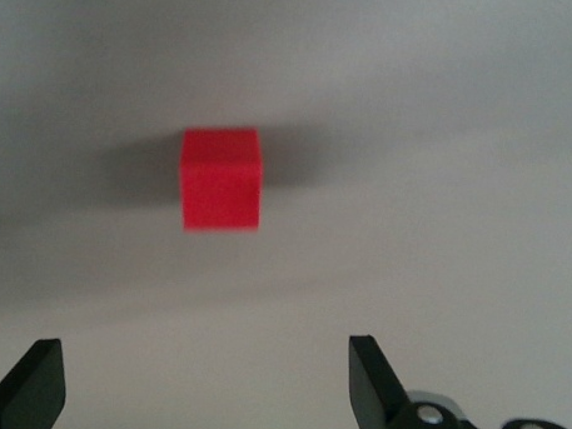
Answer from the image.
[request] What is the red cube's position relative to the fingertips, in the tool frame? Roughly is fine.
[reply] Go 3 mm right, 57 mm up and 57 mm forward.
